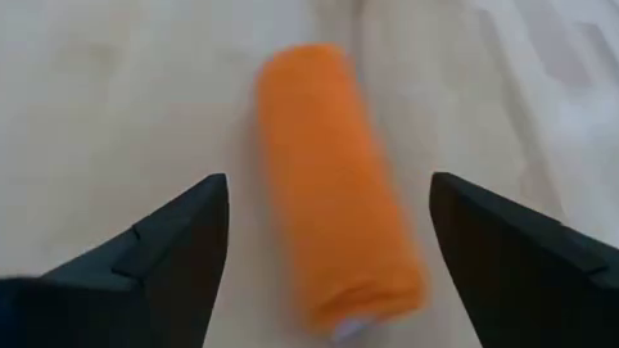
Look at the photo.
gap fingertips the bandage at (335, 186): 3.3 centimetres.
